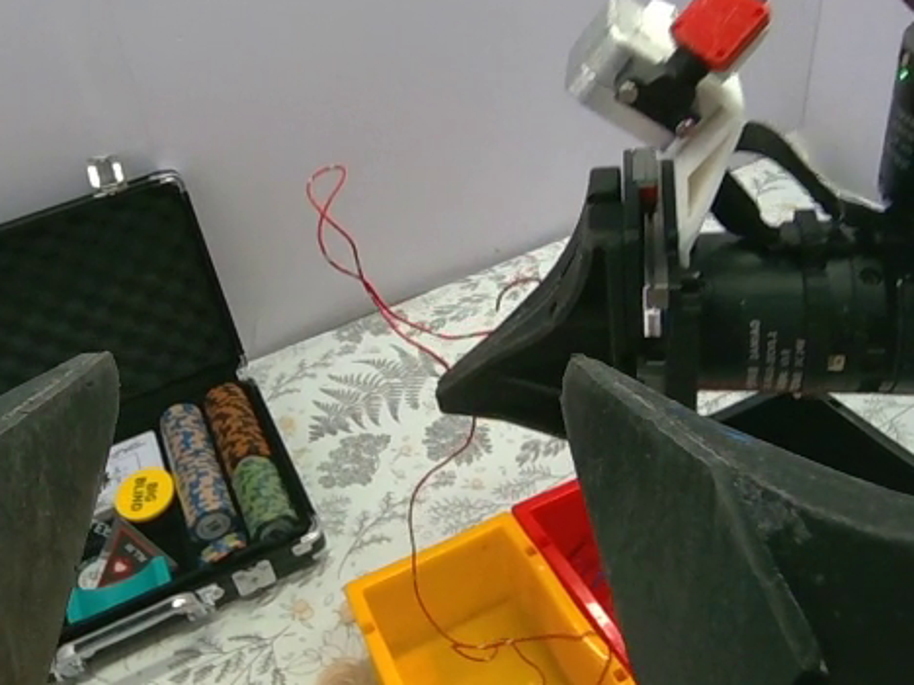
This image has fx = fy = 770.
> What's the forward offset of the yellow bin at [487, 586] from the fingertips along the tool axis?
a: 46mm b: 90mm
b
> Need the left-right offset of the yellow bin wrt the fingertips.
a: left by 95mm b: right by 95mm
b
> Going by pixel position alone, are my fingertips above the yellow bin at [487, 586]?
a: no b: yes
b
